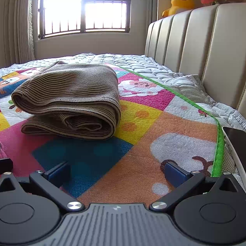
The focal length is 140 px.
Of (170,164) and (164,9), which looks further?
(164,9)

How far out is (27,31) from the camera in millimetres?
1450

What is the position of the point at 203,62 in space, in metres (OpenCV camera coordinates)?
(0.268, -0.205, 0.397)

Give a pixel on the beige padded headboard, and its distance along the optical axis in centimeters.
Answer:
(211, 56), 35.0 centimeters

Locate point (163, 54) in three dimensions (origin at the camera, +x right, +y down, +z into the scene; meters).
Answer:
(0.232, -0.388, 0.732)

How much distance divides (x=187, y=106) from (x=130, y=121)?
11.8 centimetres

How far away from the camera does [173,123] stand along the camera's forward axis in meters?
0.21

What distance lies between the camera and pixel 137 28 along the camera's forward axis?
171.2 centimetres

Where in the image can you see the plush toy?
(179, 5)

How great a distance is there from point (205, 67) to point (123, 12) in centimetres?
192.1

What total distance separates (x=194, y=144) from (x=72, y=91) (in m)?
0.19

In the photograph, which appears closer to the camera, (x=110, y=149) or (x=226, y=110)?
(x=110, y=149)

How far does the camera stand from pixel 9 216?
0.114 ft

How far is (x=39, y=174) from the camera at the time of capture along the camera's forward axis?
7.5 cm

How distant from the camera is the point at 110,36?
5.815 ft

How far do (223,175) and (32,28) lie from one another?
8.268 ft

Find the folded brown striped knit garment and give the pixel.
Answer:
[69, 102]

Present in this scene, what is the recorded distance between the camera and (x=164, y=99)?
0.924 ft

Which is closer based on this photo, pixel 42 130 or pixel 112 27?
pixel 42 130

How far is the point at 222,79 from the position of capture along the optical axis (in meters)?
0.32
